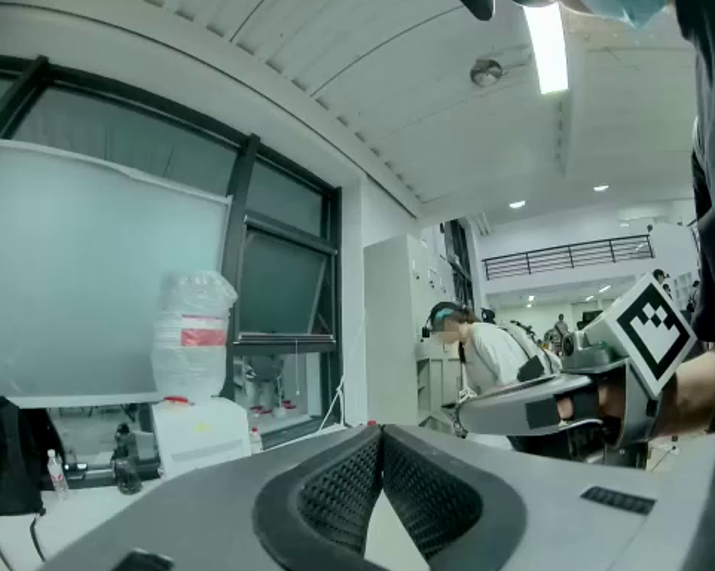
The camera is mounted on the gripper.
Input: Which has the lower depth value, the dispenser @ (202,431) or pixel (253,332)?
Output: Pretty sure it's the dispenser @ (202,431).
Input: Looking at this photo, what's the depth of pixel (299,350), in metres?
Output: The camera is 1.653 metres from pixel (299,350).
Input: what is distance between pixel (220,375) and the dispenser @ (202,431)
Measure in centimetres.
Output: I'd say 22.6 centimetres.
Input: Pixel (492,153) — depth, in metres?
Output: Around 2.221 metres.
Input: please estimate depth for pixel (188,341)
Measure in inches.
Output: The depth is 25.7 inches.
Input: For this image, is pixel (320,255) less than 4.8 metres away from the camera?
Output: yes
